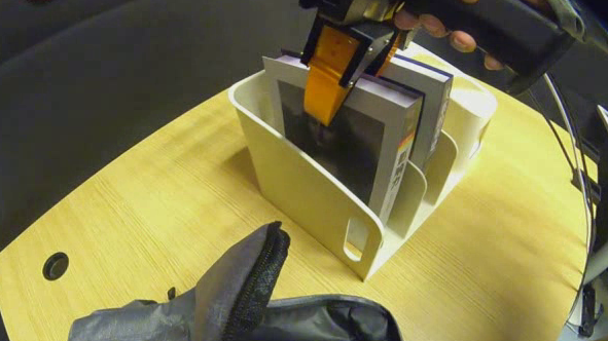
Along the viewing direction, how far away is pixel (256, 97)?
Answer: 0.395m.
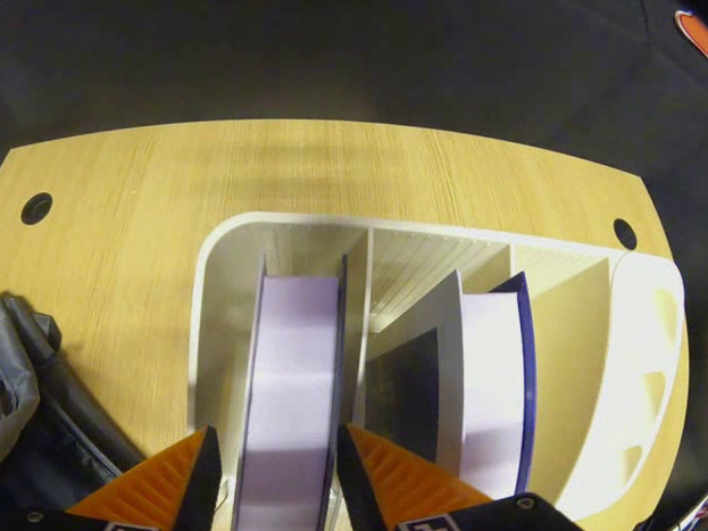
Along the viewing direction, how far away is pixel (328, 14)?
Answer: 0.254m.
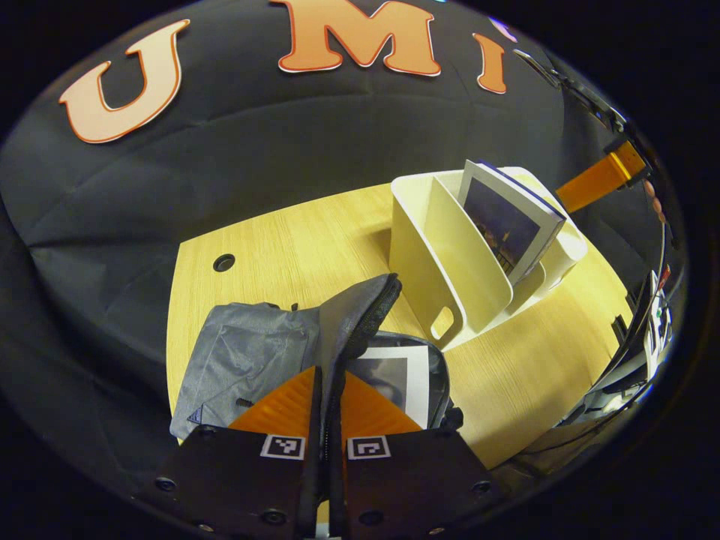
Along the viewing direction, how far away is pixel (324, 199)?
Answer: 0.614m.
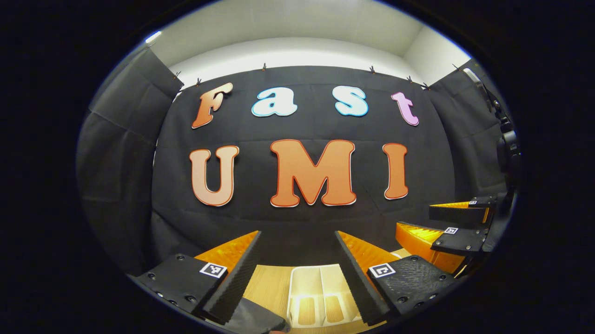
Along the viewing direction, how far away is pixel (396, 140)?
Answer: 0.606m.
